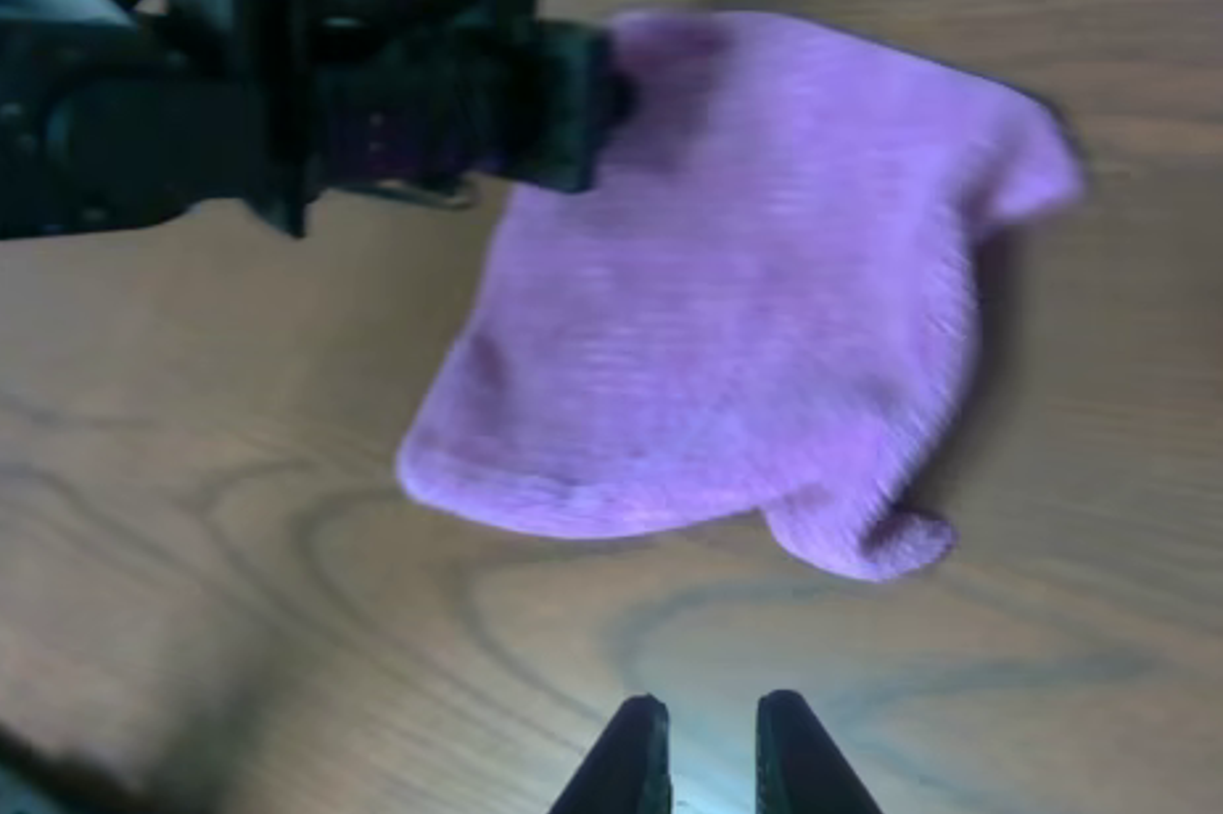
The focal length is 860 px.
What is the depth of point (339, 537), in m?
0.443
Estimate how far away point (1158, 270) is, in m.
0.310
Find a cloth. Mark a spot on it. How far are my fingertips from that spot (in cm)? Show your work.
Where the fingertips would meet: at (698, 757), depth ~ 9.5 cm
Cloth: at (717, 350), depth ~ 37.1 cm
Ahead = object depth - fingertip depth = 37.1 - 9.5 = 27.6 cm
Right of the fingertips ~ 0.8 cm
Down from the fingertips ~ -7.5 cm
Total distance = sqrt(ahead**2 + right**2 + down**2) = sqrt(27.6**2 + 0.8**2 + (-7.5)**2) = 28.6 cm
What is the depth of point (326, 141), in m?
0.274
